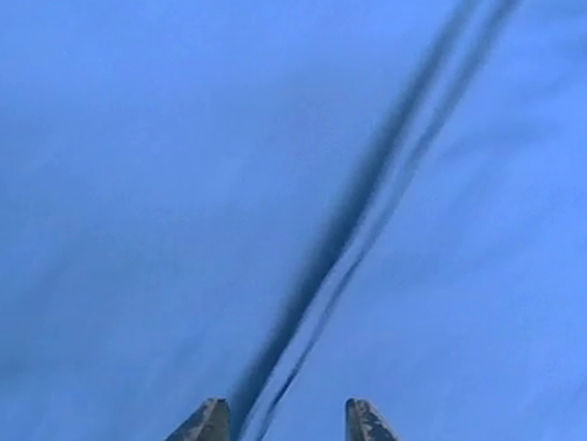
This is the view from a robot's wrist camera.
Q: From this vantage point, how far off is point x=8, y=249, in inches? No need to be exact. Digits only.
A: 8
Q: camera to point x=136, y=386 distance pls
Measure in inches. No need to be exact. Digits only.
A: 8
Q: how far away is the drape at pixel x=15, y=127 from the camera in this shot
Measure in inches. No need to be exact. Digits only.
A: 8
